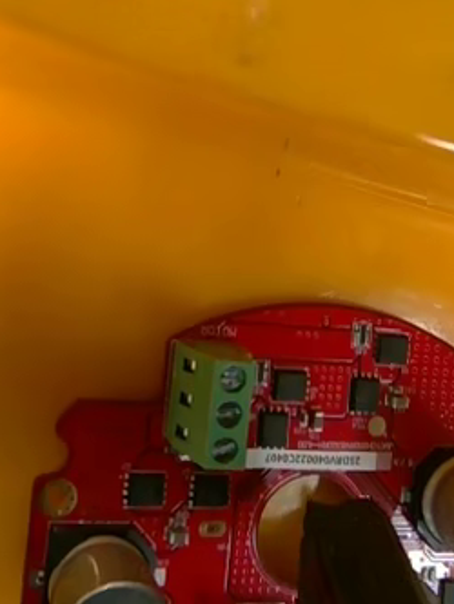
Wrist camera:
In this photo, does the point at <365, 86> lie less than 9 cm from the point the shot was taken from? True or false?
True.

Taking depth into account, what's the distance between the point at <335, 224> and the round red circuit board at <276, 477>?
4.3 cm.

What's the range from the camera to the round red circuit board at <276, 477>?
12.6 cm.

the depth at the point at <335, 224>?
12.1 cm.

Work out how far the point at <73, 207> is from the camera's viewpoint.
10.7 cm.

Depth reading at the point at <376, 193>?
12.1 cm.

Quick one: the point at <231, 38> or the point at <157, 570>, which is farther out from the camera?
The point at <157, 570>.

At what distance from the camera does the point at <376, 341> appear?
12.6 cm.

